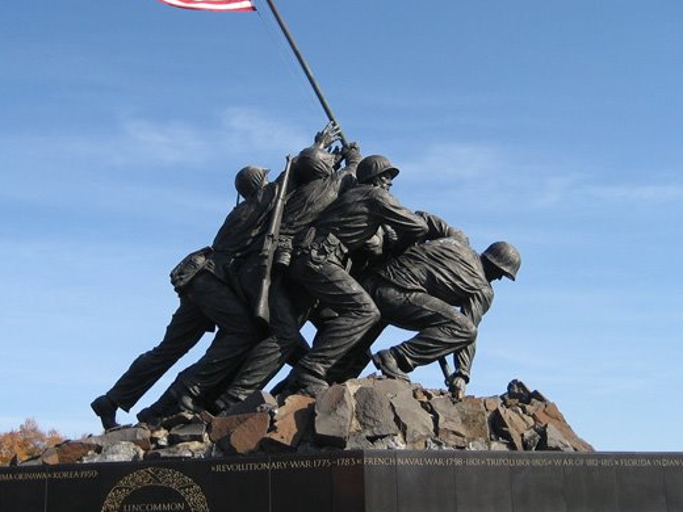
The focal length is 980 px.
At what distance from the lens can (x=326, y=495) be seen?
997cm

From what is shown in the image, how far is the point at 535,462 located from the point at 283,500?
2894mm

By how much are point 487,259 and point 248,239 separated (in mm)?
3497

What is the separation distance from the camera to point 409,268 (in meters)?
13.3

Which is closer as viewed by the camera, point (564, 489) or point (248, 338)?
point (564, 489)

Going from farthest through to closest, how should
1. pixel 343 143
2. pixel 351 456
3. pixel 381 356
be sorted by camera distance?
pixel 343 143 > pixel 381 356 > pixel 351 456

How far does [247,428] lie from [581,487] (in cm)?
383

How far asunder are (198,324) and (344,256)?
2344 mm

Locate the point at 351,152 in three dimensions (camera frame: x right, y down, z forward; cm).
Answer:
(15, -157, 1499)

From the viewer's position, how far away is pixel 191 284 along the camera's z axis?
43.7 ft

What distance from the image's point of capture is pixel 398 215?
1296 centimetres

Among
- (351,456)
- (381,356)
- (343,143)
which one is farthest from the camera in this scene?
(343,143)

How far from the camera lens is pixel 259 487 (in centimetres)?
1019

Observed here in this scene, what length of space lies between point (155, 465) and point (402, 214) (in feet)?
15.4

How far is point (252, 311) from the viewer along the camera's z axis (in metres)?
13.0

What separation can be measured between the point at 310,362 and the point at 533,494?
128 inches

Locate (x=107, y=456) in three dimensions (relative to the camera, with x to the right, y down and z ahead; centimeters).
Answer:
(-272, 232, 1120)

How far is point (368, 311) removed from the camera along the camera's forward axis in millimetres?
12644

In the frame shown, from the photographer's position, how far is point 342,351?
12.4m

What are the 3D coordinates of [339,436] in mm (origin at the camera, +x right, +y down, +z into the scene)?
(-21, 1935, 10425)

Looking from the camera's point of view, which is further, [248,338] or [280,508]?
[248,338]

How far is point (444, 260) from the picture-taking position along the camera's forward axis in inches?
530
